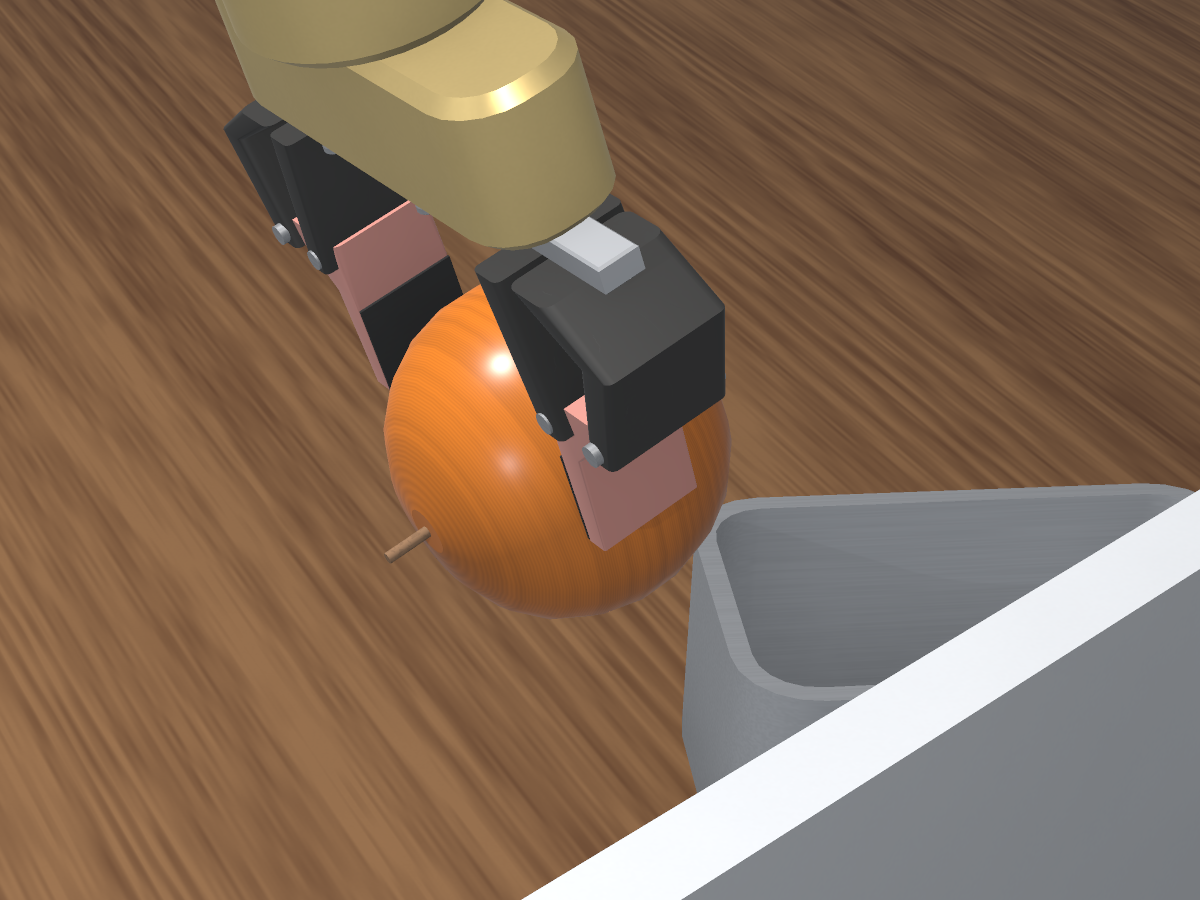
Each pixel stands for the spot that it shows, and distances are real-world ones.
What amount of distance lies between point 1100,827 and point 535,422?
0.501ft

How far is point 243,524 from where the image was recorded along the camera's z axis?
2.630ft

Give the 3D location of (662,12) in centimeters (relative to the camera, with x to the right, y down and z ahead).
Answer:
(2.8, -19.9, 118.5)

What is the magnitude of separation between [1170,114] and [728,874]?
832 millimetres

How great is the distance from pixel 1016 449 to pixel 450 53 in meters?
0.444

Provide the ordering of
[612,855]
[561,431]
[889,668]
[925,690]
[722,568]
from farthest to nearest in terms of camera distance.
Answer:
1. [889,668]
2. [722,568]
3. [561,431]
4. [925,690]
5. [612,855]

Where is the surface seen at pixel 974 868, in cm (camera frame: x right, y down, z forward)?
(5.5, 6.1, 38.0)

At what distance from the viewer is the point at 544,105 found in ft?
1.451

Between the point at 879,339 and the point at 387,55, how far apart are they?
19.18 inches

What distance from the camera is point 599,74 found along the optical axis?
111.9 centimetres

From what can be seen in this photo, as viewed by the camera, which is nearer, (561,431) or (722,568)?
(561,431)

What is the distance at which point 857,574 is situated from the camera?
71.6 centimetres

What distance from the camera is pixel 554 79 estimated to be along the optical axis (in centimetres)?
44.2

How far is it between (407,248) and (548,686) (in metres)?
0.216

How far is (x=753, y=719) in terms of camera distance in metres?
0.636

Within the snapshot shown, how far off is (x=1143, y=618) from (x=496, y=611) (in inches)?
15.58

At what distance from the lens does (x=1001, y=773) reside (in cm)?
37.4

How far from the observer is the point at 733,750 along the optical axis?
2.125 feet

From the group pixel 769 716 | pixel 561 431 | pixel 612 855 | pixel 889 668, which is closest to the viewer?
pixel 612 855

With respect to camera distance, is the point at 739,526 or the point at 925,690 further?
the point at 739,526

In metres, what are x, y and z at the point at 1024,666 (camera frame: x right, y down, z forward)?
(0.060, 0.031, 0.371)

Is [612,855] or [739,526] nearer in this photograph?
[612,855]

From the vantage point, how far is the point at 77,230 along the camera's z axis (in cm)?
97.1
